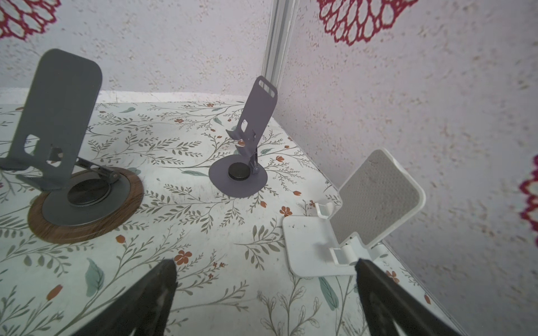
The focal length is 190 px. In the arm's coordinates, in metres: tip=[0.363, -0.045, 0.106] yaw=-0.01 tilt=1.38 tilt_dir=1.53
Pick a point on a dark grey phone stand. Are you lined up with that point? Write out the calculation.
Dark grey phone stand: at (238, 175)
Where the gripper would land if lowered straight down: (247, 328)
Gap right in the image ≈ -0.026 m
Gap up in the image ≈ 0.162 m
Image right, in the arm's axes = (cos(yaw), sin(yaw)) = (cos(-0.01), sin(-0.01)) = (1.000, -0.010)
Image up, in the arm's axes = (-sin(yaw), cos(yaw)) = (0.010, 1.000)
Move = gap right × image right + gap up × image up = -0.026 × (1.000, -0.010) + 0.162 × (0.010, 1.000) = (-0.024, 0.162) m
Goal = tip + move = (0.363, -0.045) + (-0.024, 0.162) = (0.339, 0.117) m
Distance to move = √((-0.024)² + 0.162²) = 0.164 m
Lined up (within 0.02 m)? 0.164 ≥ 0.02, so no
